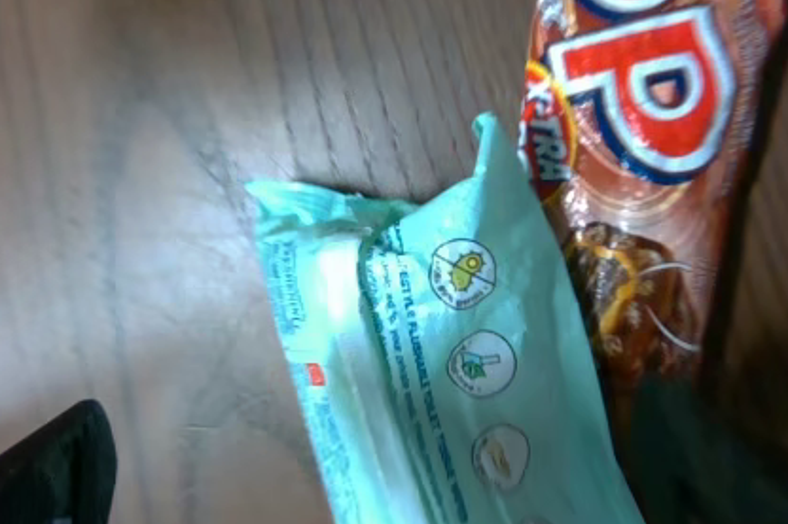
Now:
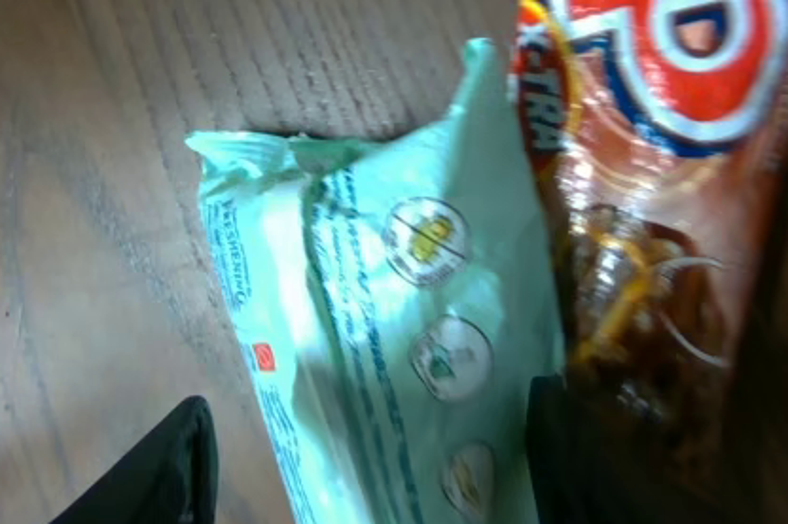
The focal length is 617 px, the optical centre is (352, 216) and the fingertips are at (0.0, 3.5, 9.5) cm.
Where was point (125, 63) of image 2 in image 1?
[262, 28]
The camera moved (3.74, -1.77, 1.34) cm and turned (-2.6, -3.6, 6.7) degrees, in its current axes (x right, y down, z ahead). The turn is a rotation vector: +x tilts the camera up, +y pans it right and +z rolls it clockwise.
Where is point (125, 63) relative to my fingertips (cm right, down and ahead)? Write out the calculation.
Match in image 1: (262, 28)
Lens distortion: small
Corrected for the turn = (262, 28) rotated by (2.6, 3.6, -6.7) degrees = (277, 8)
Shift in x = 277 - 125 = 152 px
Pixels from centre = 277 - 352 = -75 px
Depth = (focal length * move right - pixels from centre * move ahead) / shift = (617 * 3.74 - (-75) * 1.34) / 152 = (2307.58 - (-100.5)) / 152 = 2408.08 / 152 = 15.8 cm
Right of the camera = (x - centre x) * depth / focal length = (125 - 352) * 15.8 / 617 = -5.8 cm
Down from the camera = (y - centre y) * depth / focal length = (63 - 216) * 15.8 / 617 = -3.9 cm
From the fingertips = (right, down, depth) - fingertips = (-5.8, -3.9, 15.8) - (0.0, 3.5, 9.5) = (-5.8, -7.4, 6.3) cm
Between the fingers? no
